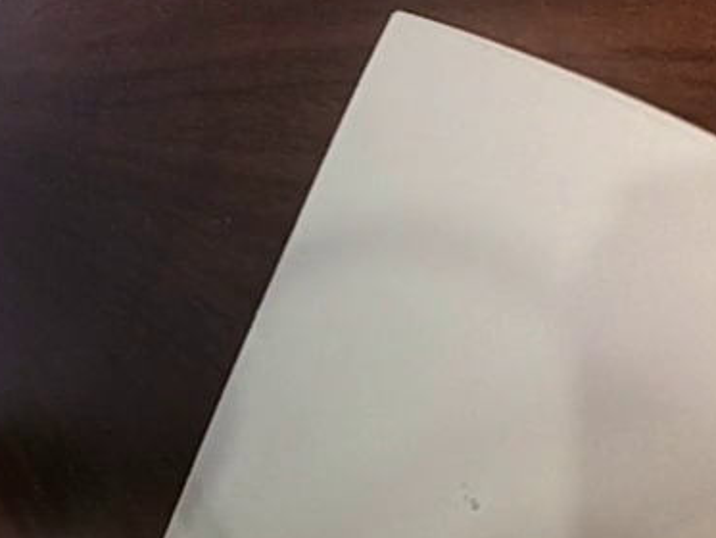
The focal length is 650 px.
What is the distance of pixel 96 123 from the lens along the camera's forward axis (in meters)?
0.166

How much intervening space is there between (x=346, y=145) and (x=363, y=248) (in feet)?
0.057

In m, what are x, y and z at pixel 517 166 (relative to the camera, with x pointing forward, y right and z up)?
(0.083, 0.021, 0.014)

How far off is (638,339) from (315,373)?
2.03 inches

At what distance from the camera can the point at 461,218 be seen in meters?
0.088

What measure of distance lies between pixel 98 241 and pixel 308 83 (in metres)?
0.078

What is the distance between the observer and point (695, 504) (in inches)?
2.48

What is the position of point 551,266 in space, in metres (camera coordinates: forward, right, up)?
(0.079, 0.024, 0.001)

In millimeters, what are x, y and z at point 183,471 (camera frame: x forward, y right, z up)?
(125, -36, -41)

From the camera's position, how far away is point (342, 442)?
9.8cm

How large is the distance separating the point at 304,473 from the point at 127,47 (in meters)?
0.120

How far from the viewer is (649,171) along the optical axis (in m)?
0.071

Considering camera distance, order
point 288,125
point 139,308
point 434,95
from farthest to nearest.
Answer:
point 139,308
point 288,125
point 434,95

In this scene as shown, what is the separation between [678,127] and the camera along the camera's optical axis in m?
0.069

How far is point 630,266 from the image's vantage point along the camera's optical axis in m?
0.072

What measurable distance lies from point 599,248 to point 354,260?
39 millimetres

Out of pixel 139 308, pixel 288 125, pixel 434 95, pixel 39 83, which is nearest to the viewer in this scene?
pixel 434 95

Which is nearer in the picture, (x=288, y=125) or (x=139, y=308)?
(x=288, y=125)

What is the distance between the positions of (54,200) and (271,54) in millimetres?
99

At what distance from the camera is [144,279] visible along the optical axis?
0.460 feet

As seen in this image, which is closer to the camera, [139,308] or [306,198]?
[306,198]

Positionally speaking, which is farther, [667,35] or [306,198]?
[306,198]

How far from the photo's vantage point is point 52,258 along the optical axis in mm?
178
